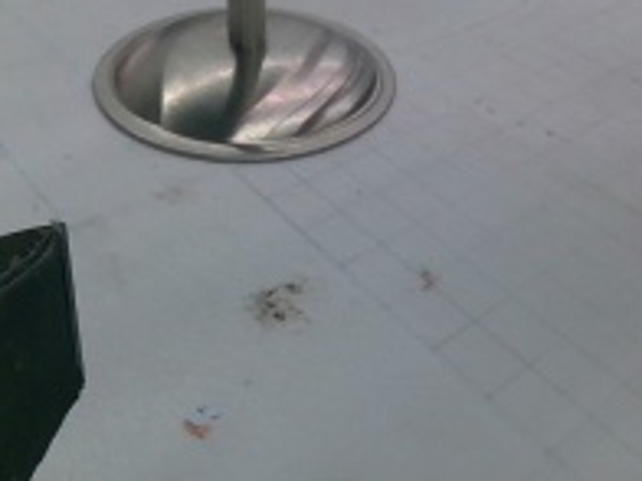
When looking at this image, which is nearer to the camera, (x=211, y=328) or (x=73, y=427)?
(x=73, y=427)

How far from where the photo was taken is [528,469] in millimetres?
206

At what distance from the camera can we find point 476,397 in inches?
8.77

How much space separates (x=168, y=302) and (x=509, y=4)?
30.7cm

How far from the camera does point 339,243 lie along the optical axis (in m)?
0.271

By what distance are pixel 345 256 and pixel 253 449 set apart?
8.6 cm

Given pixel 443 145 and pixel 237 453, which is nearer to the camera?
pixel 237 453

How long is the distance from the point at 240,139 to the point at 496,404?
0.159 m

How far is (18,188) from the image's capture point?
0.939 ft

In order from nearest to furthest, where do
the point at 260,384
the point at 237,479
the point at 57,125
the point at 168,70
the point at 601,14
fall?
1. the point at 237,479
2. the point at 260,384
3. the point at 57,125
4. the point at 168,70
5. the point at 601,14

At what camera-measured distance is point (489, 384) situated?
0.743ft

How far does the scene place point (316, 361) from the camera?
230 millimetres

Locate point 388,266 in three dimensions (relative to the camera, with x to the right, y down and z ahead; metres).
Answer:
(0.025, 0.010, 0.264)

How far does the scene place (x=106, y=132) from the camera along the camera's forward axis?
318 mm

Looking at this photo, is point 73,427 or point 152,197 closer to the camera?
point 73,427

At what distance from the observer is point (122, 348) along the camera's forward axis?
230 millimetres

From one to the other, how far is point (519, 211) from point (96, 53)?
0.229m

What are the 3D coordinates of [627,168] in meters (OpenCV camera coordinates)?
(0.137, -0.032, 0.316)

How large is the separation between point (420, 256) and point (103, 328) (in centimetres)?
11.7

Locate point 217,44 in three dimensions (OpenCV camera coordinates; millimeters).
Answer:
(-54, -102, 367)

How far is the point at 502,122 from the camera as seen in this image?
0.339 meters

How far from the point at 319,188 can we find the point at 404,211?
1.44 inches

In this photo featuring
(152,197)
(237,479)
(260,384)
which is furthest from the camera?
(152,197)
